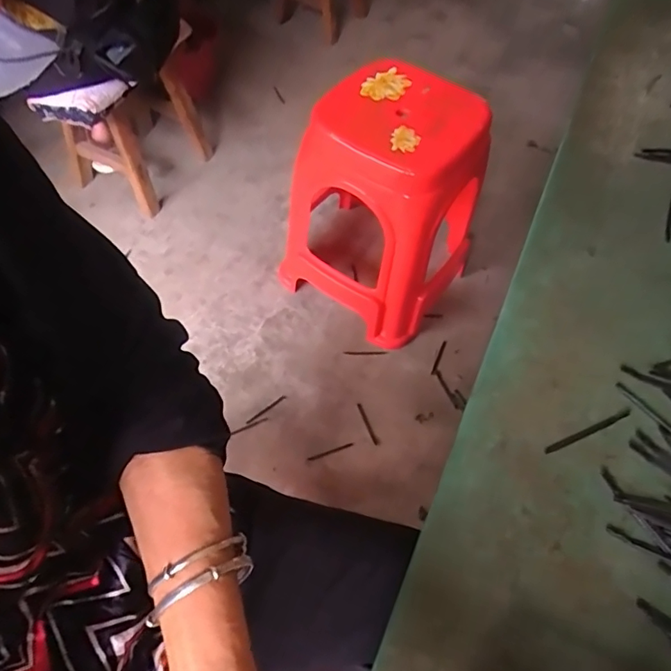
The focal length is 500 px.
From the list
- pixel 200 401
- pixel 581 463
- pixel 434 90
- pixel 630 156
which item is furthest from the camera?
pixel 434 90

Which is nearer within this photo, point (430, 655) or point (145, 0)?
point (430, 655)

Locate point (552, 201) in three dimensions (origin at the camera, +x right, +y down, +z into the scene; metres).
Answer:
(0.291, -0.181, 0.670)

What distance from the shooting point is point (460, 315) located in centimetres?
122.7

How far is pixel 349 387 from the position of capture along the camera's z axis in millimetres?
1150

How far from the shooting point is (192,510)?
29.4cm

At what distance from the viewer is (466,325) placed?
121.1 centimetres

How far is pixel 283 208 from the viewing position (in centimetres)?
142.0

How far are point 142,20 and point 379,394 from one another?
3.118 feet

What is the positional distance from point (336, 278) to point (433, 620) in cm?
81.3

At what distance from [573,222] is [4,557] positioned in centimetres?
66.0

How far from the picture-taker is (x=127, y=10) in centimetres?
101.7

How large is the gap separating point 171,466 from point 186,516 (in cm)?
3.2

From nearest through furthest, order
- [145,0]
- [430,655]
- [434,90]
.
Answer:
[430,655] < [434,90] < [145,0]

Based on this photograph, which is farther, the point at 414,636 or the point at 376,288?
the point at 376,288

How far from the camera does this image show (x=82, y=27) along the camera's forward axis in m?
0.985

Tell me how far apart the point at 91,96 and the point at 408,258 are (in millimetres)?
770

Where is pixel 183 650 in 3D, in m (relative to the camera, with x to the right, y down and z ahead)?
(-0.078, 0.162, 0.257)

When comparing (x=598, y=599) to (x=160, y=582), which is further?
(x=598, y=599)

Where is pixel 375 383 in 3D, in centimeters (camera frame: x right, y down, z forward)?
(9.2, 11.0, 114.7)

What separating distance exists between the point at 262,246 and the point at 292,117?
0.590 meters

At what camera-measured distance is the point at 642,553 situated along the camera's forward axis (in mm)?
428

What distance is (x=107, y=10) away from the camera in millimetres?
987
